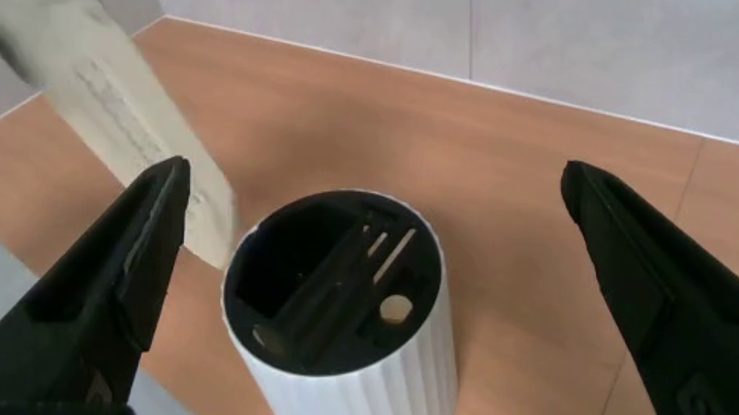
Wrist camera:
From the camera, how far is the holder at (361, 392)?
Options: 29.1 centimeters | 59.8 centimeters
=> 29.1 centimeters
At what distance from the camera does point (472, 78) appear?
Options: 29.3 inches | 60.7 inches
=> 29.3 inches
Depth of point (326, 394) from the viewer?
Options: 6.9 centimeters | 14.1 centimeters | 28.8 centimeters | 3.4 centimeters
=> 28.8 centimeters
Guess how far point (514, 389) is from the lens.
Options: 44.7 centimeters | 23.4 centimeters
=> 44.7 centimeters
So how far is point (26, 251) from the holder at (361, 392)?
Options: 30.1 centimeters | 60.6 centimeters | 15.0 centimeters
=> 60.6 centimeters
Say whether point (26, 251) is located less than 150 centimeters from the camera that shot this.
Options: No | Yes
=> Yes
